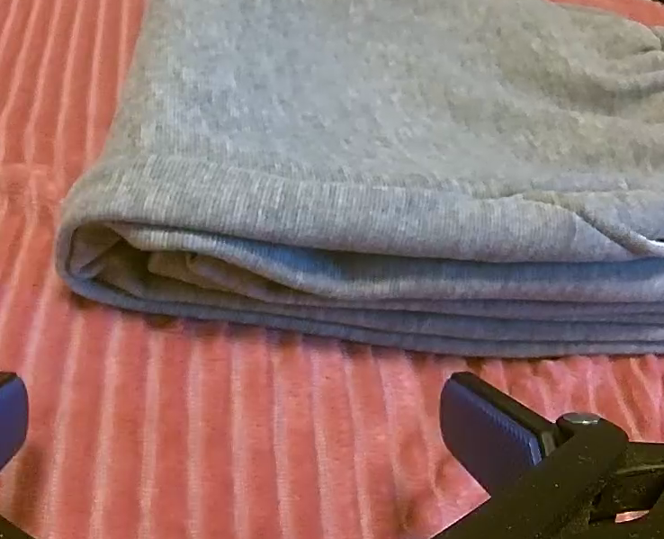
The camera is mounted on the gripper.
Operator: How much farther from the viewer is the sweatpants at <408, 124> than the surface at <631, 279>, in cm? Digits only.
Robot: 4
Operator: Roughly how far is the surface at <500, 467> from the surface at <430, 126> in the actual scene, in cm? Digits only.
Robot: 18
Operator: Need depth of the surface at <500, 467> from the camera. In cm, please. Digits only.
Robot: 11
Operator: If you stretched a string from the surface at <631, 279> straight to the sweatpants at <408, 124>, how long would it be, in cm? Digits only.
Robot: 10
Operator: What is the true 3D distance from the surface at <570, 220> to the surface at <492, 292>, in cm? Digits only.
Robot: 3
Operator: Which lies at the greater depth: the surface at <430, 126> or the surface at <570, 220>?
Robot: surface at <430, 126>
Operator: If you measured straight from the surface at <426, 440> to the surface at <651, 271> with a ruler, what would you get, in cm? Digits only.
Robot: 10
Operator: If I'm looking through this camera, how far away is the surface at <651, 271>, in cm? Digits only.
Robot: 22
